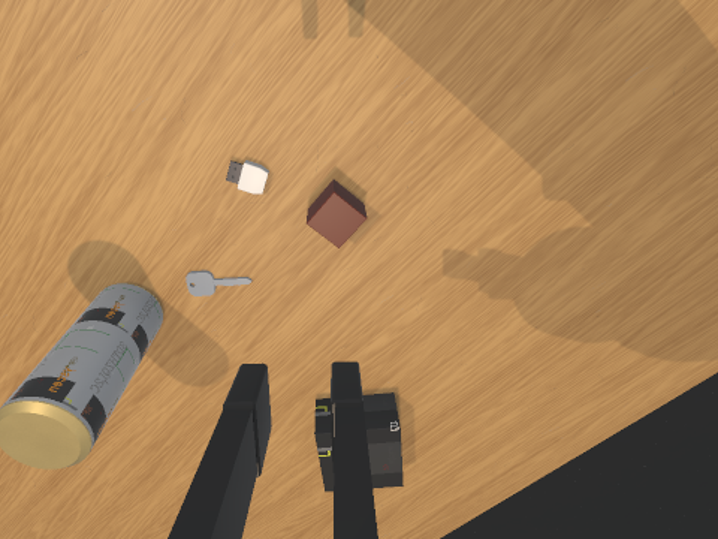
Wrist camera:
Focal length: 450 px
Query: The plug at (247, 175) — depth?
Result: Approx. 11.8 inches.
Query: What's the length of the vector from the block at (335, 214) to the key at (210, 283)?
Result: Approx. 4.8 inches.
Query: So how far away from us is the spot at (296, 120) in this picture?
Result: Approx. 11.6 inches.
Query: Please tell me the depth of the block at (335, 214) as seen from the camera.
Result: Approx. 11.7 inches.
